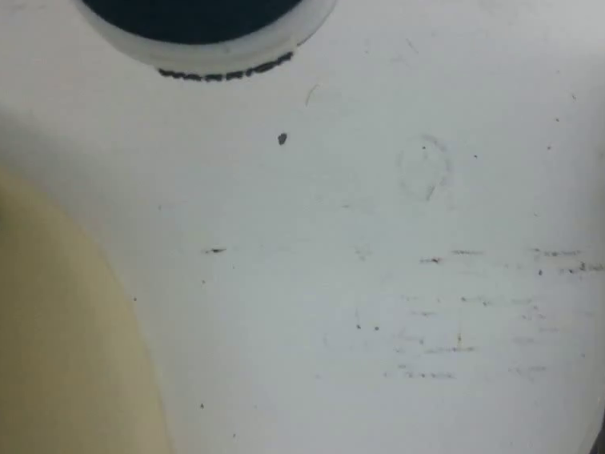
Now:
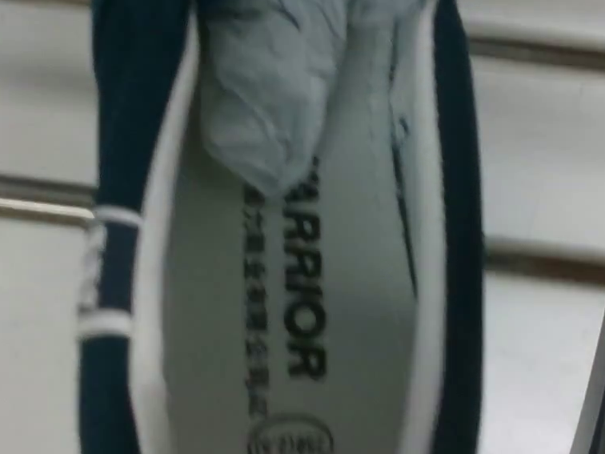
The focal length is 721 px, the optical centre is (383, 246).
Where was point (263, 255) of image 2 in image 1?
out of view
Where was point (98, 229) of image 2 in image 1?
out of view
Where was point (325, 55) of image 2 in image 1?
out of view
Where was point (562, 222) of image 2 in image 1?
out of view
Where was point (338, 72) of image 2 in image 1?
out of view
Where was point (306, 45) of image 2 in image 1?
out of view
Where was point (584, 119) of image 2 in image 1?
out of view
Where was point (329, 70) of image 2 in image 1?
out of view
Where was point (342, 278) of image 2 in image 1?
out of view
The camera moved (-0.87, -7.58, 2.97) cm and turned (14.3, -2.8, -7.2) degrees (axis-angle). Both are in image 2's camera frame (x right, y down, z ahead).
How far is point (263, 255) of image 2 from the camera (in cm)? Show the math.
Same point in image 1: out of view, so can't triangulate
Depth ≈ 15.6 cm
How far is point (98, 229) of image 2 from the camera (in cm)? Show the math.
Same point in image 1: out of view, so can't triangulate
Depth ≈ 11.7 cm
